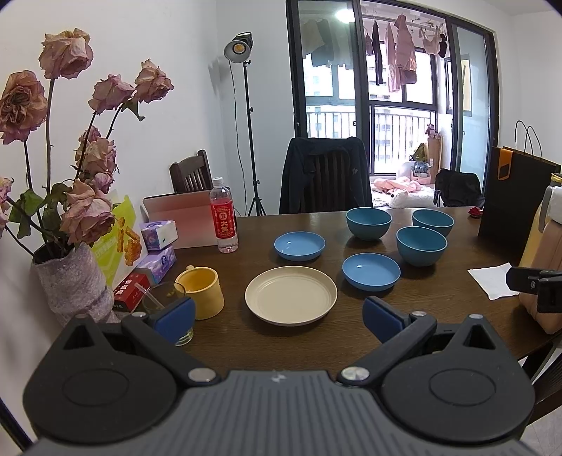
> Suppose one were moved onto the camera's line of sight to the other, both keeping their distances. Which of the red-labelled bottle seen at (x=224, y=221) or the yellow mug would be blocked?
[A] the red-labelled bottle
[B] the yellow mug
A
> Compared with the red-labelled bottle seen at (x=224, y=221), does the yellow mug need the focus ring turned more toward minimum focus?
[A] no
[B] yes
B
